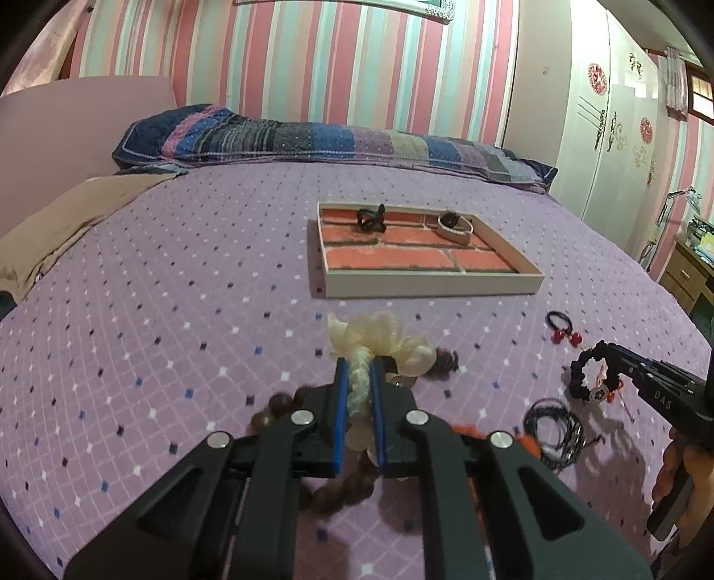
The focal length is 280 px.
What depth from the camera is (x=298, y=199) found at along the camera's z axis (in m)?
0.59

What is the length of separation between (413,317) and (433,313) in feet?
0.09

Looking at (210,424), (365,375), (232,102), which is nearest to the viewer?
(365,375)

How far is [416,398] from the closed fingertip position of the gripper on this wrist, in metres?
0.11

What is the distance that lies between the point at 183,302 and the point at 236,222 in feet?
0.80

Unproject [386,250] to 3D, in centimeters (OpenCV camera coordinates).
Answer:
(4.5, -6.6, 41.9)

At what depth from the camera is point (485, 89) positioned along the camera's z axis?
135.4cm

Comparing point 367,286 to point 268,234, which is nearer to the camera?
point 367,286

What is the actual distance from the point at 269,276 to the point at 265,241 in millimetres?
106

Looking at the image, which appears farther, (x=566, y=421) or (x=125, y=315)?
(x=125, y=315)

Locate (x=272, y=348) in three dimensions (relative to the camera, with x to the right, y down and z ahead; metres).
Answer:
(-0.076, 0.050, 0.235)

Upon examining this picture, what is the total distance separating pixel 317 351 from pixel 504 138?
2.09 m

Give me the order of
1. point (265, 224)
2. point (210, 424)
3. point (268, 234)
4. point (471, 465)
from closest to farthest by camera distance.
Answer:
point (471, 465) < point (210, 424) < point (268, 234) < point (265, 224)

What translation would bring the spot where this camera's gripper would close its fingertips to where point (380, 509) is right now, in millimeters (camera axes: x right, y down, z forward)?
(15, 101, 2)

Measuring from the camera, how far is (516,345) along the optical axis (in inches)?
10.64

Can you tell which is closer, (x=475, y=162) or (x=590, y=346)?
(x=590, y=346)

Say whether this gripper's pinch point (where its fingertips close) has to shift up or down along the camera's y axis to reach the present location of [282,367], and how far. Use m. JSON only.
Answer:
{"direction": "down", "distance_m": 0.028}

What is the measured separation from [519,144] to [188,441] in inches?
80.84

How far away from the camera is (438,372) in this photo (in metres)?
0.23

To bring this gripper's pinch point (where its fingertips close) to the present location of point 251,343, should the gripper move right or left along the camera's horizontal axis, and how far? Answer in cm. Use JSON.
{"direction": "left", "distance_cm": 9.6}

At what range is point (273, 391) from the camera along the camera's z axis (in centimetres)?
19.9

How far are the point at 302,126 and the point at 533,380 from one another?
51.10 inches

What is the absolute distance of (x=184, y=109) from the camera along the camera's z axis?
1.03 metres

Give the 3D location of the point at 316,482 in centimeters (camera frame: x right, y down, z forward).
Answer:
(-2.6, 12.1, 14.3)

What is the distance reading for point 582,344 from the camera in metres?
0.28

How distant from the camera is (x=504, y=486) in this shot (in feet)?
0.14

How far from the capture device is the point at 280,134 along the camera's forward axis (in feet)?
3.17
